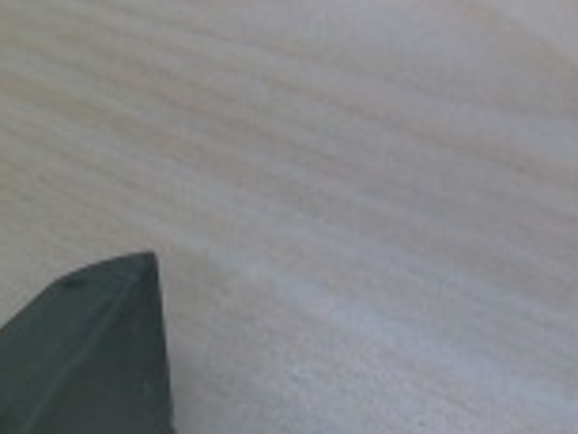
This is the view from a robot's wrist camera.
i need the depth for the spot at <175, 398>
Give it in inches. 4.6 in.
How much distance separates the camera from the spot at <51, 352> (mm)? 75 mm.
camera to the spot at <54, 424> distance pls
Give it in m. 0.070 m.
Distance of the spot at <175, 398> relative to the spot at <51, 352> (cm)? 4.5 cm.
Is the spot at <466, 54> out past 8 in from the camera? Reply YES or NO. NO.
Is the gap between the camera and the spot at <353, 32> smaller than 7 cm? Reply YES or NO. NO.
